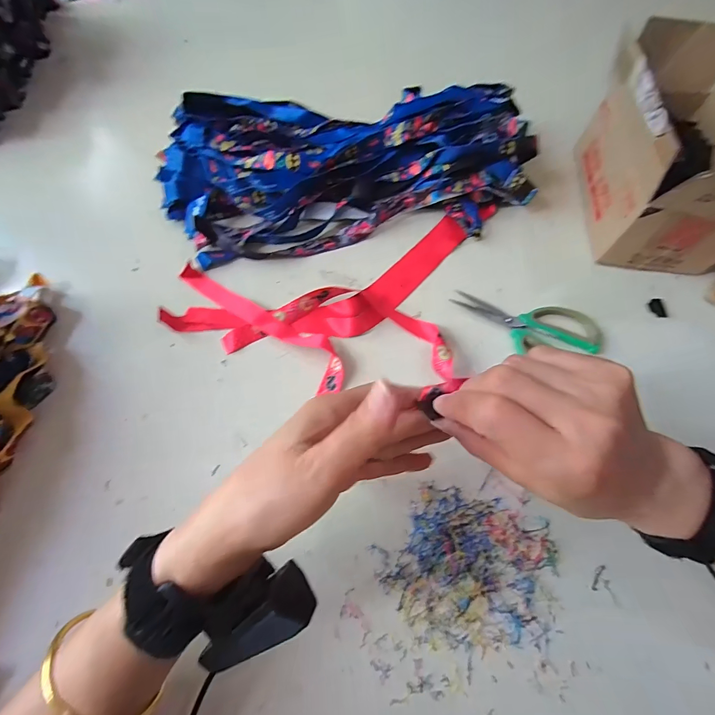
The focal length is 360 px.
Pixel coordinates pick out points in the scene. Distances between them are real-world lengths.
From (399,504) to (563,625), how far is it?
14.3cm

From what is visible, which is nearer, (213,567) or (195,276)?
(213,567)

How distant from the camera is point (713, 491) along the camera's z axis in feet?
0.641

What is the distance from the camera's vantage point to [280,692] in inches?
9.70

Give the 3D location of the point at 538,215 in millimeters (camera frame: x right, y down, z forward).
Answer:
(225, -176, 444)

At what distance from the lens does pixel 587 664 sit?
0.833ft

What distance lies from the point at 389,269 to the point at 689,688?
16.12 inches

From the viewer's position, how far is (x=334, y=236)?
1.391 ft

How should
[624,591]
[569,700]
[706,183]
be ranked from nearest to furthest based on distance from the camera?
[569,700] < [624,591] < [706,183]

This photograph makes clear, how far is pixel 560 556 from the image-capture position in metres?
0.282

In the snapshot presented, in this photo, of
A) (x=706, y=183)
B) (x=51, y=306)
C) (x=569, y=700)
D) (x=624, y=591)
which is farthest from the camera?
(x=51, y=306)

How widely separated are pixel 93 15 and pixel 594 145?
2.749 feet

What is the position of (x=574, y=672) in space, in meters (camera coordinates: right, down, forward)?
(0.153, 0.222, 0.253)

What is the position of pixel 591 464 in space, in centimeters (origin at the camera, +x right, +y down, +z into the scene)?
(10.1, 4.6, 15.4)

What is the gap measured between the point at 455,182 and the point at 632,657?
0.451m

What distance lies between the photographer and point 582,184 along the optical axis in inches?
17.75

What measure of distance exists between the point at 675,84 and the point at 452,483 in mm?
518

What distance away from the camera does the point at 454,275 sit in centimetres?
39.2

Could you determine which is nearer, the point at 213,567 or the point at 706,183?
the point at 213,567

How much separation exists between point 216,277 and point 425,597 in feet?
1.179

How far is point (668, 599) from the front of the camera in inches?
10.51

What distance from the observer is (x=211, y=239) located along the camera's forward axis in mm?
391

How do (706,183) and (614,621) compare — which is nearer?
(614,621)
